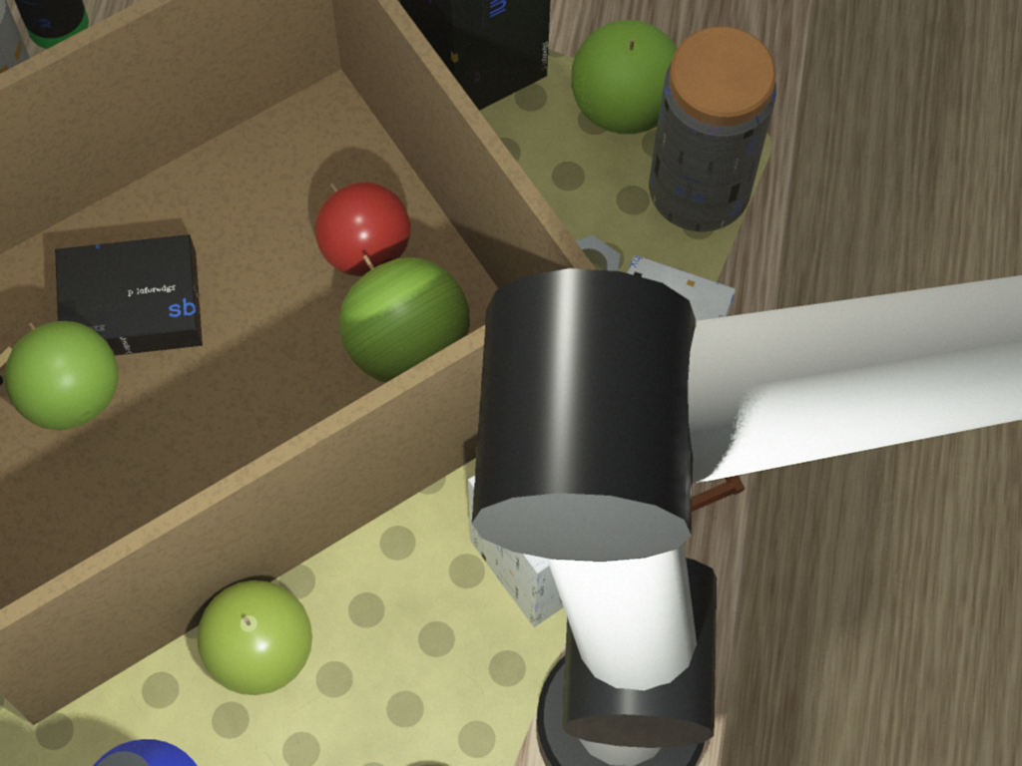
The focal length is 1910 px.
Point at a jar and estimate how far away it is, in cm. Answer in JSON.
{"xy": [712, 128], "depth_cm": 114.9}
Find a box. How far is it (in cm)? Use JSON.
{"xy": [133, 292], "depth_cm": 122.0}
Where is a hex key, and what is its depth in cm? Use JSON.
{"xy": [718, 492], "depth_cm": 119.5}
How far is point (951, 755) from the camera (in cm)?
199.6
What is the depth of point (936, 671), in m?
2.030
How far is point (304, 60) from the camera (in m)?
1.281
